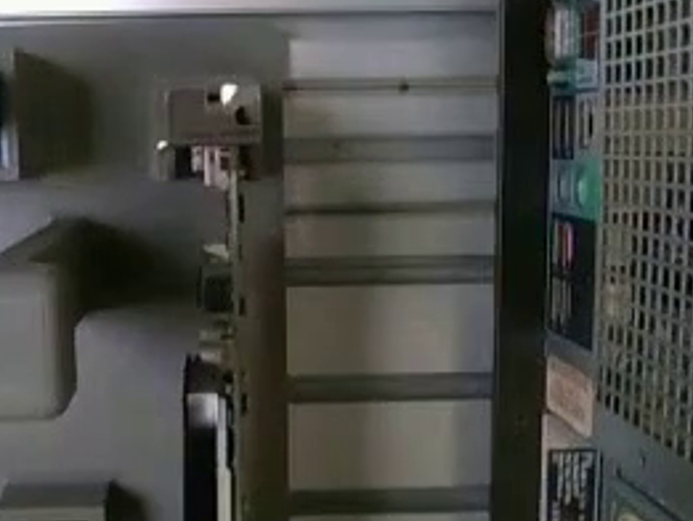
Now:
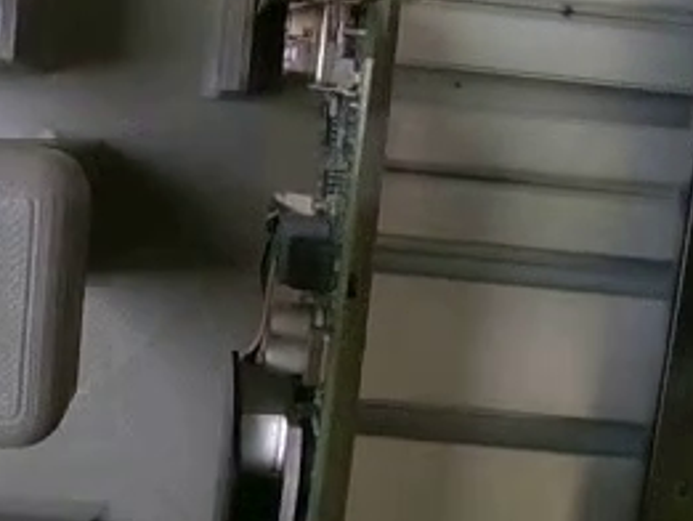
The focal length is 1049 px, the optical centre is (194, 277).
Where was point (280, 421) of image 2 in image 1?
[213, 396]
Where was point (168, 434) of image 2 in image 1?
[156, 417]
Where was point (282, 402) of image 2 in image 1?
[215, 384]
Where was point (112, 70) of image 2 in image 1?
[87, 168]
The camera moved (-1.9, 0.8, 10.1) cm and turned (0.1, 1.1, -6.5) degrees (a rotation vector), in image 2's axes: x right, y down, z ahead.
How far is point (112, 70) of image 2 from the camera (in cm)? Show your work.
Same point in image 1: (87, 168)
Lens distortion: small
With the camera's turn undone = (87, 168) rotated by (-0.1, -1.1, 6.5) degrees = (80, 157)
Disparity in y = 157 − 70 = 87 px
Pixels from centre = 157 − 277 = -120 px
Depth = (focal length × move down − pixels from centre × move ahead) / disparity = (1049 × 0.8 − (-120) × 10.1) / 87 = (839.2 − (-1212)) / 87 = 2051.2 / 87 = 23.6 cm
